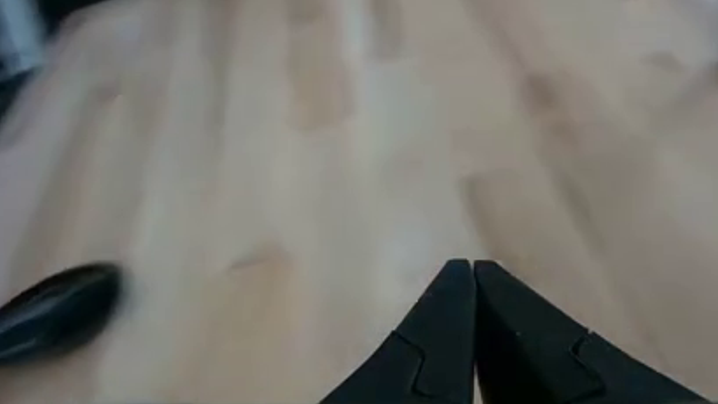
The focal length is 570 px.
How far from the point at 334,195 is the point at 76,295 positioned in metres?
0.132

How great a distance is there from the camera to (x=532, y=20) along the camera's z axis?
0.357 m

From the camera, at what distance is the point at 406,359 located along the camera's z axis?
0.221 ft

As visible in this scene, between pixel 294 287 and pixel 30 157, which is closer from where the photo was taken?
pixel 294 287

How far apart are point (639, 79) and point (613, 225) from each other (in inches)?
4.00

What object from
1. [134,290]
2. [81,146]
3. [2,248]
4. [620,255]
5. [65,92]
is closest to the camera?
[620,255]

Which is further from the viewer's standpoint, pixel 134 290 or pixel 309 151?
pixel 309 151

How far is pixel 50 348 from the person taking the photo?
278mm

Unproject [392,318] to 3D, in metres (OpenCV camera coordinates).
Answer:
(0.014, 0.048, 0.237)

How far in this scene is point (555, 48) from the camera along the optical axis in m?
0.329

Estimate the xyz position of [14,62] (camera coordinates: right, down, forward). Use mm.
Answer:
(-306, -126, 549)

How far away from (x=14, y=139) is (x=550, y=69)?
387 millimetres

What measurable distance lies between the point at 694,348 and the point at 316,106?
252 mm

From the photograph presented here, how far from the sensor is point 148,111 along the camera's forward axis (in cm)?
42.3

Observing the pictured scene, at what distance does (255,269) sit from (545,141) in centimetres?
15.5

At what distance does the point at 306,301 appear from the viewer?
0.259 m

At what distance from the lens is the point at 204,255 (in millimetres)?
300

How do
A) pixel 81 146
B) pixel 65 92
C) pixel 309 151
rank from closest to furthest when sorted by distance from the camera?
pixel 309 151 < pixel 81 146 < pixel 65 92

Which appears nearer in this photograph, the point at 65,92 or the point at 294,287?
the point at 294,287

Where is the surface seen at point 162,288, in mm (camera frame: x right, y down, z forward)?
(-95, 42, 294)

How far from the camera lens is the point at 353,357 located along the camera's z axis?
231 mm

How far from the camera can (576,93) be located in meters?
0.295

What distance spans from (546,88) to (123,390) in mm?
253
